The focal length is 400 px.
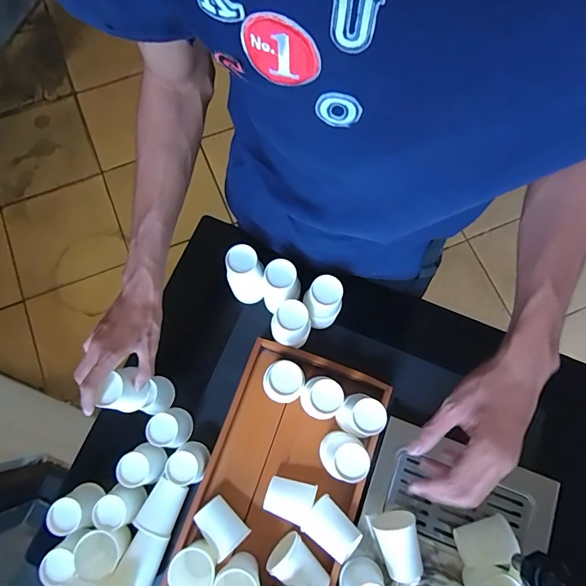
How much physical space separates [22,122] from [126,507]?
1.642 meters

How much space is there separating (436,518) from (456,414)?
31.2 centimetres

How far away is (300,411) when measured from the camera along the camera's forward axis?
0.624m

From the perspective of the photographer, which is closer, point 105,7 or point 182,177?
point 105,7

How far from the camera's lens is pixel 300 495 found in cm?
55.5

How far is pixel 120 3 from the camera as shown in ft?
0.916

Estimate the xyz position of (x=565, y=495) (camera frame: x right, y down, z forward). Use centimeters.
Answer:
(40.0, 29.7, 58.4)

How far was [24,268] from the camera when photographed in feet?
4.664

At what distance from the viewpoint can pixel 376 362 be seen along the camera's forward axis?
70.4 cm

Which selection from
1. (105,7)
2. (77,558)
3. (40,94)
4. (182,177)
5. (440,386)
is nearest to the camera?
(105,7)

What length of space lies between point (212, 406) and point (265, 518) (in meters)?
0.179

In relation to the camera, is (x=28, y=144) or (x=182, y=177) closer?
(x=182, y=177)

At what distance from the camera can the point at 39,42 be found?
66.31 inches

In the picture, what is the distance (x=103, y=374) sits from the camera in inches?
17.99

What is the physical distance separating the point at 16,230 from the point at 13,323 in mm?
371

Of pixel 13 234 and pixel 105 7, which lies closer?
pixel 105 7

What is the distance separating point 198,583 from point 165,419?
0.213m

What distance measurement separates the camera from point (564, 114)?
0.792ft

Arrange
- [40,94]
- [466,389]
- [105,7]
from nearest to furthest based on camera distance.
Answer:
[105,7] → [466,389] → [40,94]

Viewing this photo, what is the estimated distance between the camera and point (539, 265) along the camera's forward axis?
366 mm

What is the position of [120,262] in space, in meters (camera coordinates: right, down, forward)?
(-0.639, -0.110, 1.465)

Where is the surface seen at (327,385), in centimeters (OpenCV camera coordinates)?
(4.5, 12.1, 51.9)

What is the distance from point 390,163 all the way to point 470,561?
518 mm
